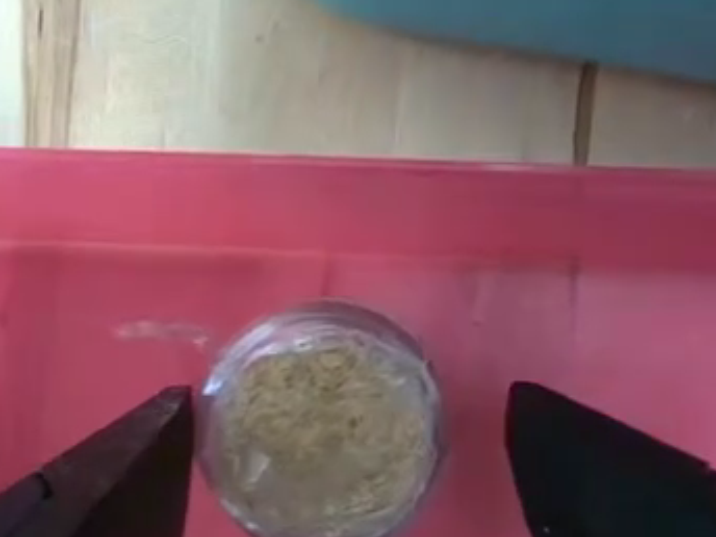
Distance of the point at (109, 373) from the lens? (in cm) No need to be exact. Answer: 15 centimetres
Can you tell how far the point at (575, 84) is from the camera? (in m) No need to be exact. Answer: 0.16 metres
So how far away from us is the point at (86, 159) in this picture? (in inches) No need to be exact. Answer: 4 inches
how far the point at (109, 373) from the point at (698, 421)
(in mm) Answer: 132 millimetres
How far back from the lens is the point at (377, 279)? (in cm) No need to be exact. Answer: 15 centimetres
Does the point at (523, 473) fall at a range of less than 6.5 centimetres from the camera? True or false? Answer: false
